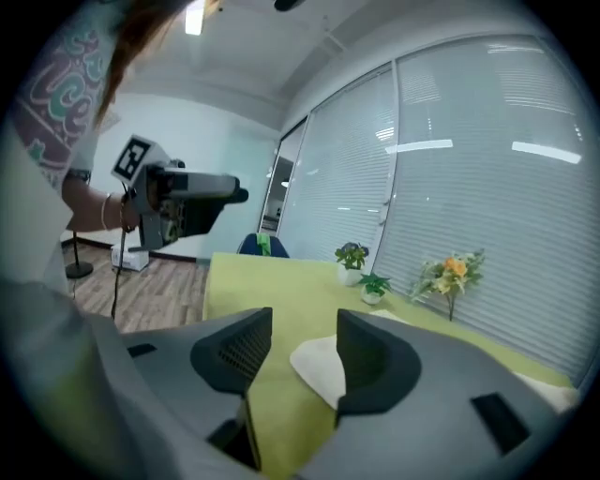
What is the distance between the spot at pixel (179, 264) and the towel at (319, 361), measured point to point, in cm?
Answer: 236 centimeters.
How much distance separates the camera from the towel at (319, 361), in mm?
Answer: 160 millimeters.
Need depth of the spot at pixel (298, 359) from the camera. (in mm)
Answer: 158 millimeters.
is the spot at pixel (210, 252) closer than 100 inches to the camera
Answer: Yep.
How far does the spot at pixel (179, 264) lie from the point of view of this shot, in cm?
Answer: 165 centimeters.
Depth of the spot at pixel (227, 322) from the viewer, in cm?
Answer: 6 centimeters.
